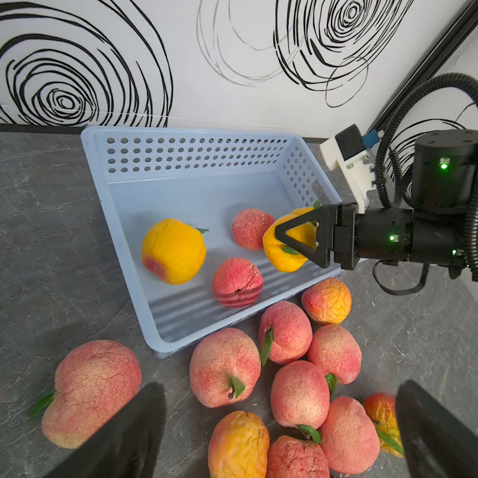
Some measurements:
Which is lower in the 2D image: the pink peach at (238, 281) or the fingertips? The fingertips
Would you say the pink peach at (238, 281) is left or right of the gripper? Left
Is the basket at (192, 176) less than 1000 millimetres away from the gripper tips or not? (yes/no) Yes
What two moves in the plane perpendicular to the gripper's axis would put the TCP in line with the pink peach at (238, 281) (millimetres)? Left 49 millimetres and down 98 millimetres
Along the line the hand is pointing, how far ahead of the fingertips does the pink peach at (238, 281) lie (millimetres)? 205 millimetres
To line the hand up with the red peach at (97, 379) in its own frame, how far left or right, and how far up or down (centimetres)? Left 14.7 centimetres and down 10.2 centimetres
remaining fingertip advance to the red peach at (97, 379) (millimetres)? 83 millimetres
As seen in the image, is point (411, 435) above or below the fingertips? Below
